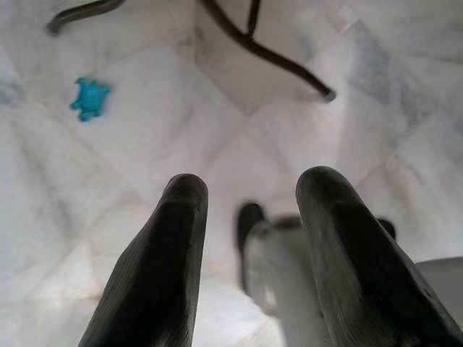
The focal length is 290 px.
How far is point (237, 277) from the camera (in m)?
0.633
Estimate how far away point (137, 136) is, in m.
0.639
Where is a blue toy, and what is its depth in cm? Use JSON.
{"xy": [90, 97], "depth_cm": 63.6}
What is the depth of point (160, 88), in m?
0.643
